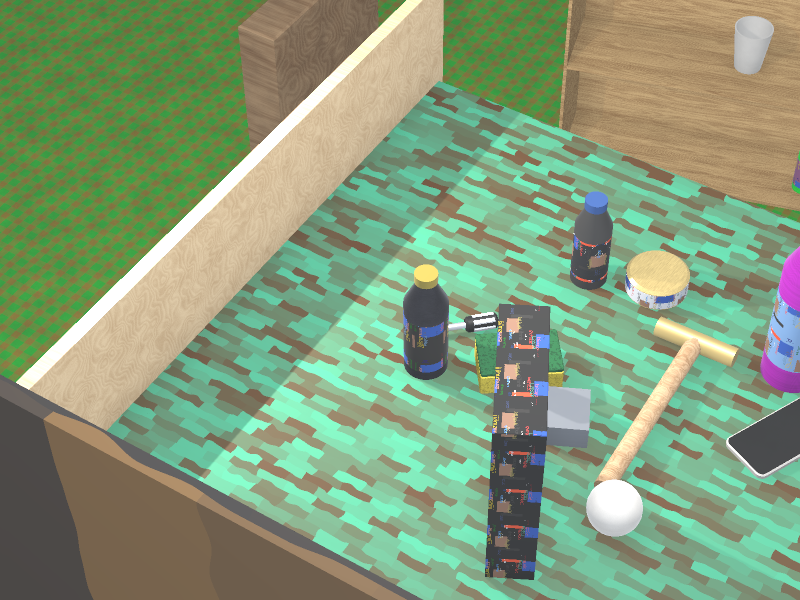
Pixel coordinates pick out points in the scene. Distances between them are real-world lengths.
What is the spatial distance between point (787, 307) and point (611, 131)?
1851 millimetres

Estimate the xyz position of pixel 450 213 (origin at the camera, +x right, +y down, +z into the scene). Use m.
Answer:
(0.072, -0.123, 2.322)

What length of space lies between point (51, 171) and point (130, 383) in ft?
5.837

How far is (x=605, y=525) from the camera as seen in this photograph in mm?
1907

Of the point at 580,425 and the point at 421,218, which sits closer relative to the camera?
the point at 580,425

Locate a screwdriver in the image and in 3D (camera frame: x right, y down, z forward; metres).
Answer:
(477, 322), at (0.102, 0.030, 2.152)

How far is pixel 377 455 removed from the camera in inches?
79.93

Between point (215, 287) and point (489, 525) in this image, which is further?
point (215, 287)

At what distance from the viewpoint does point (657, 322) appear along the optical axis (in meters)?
2.143

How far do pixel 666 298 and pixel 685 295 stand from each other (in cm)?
3.9

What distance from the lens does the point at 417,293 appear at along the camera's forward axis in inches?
79.42

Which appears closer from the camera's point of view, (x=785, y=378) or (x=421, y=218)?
(x=785, y=378)

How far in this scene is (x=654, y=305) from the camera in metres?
2.182

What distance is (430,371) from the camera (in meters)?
2.101

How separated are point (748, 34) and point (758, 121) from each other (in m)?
0.283

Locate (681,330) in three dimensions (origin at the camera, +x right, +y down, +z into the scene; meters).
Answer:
(0.368, 0.040, 2.131)

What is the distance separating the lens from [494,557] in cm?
187.6

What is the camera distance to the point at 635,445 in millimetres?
2009

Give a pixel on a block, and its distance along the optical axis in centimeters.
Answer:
(568, 416), 202.4 centimeters
